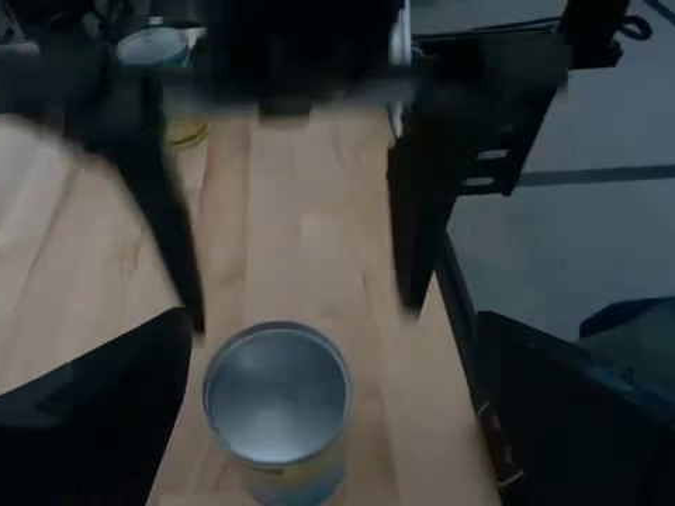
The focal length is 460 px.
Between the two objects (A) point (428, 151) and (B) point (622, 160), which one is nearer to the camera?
(A) point (428, 151)

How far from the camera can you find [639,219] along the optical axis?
163.9 cm

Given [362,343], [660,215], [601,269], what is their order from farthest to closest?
[660,215] > [601,269] > [362,343]

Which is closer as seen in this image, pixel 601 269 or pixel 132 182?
pixel 132 182

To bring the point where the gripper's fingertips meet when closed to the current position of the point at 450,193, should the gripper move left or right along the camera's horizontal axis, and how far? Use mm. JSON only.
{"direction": "right", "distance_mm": 39}

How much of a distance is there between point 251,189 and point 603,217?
157.4 centimetres

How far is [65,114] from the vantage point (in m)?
0.124

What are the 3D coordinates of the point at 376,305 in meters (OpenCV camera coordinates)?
(0.029, 0.041, 0.356)

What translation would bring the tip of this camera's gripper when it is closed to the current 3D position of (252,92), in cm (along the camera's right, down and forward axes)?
(-2.9, -7.3, 3.9)

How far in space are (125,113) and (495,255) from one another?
1.510 metres

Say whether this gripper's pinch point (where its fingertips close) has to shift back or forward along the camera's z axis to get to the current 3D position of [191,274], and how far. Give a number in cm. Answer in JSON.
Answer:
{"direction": "forward", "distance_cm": 4.6}

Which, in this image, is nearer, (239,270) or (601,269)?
(239,270)

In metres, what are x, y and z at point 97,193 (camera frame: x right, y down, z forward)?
(-0.237, -0.059, 0.431)

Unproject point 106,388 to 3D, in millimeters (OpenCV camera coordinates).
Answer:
(-34, 20, 65)

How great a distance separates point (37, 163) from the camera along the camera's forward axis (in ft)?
1.510

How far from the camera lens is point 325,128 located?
50.3 cm

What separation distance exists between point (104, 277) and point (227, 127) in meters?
0.225

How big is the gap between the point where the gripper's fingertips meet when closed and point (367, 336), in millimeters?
233

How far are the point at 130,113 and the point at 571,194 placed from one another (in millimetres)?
1837

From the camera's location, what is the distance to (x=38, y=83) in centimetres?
12.1

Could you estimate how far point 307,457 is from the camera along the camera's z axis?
0.194 meters

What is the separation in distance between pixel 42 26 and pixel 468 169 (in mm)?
499

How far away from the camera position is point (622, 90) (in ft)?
7.164

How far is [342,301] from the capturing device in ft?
1.172

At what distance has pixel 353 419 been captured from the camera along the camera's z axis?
0.980 ft

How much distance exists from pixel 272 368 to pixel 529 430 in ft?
0.474

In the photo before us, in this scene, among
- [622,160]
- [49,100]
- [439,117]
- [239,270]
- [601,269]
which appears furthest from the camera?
[622,160]
